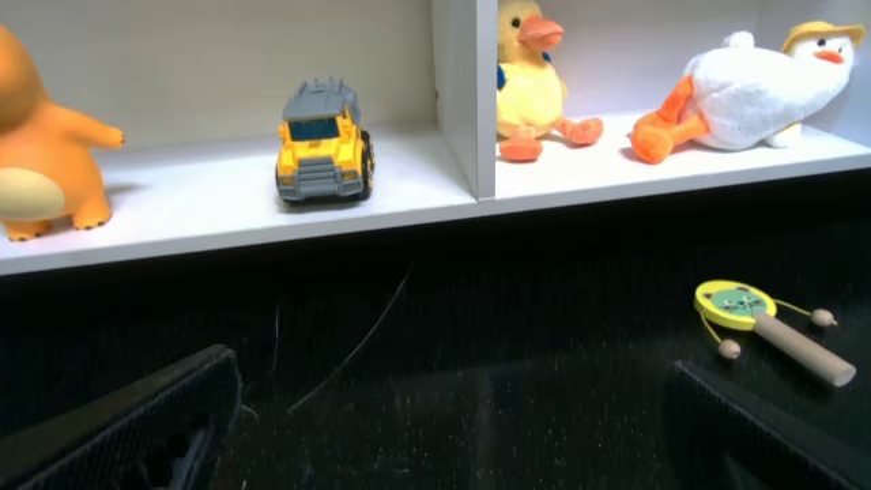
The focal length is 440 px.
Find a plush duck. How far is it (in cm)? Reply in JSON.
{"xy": [751, 89], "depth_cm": 31.0}
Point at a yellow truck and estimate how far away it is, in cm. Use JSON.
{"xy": [324, 168], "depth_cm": 29.1}
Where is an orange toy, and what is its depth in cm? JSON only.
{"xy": [49, 170], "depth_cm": 27.3}
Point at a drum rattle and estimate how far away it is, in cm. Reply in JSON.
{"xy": [732, 304], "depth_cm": 30.6}
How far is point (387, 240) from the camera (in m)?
0.443
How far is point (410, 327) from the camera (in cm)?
33.6
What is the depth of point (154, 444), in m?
0.073
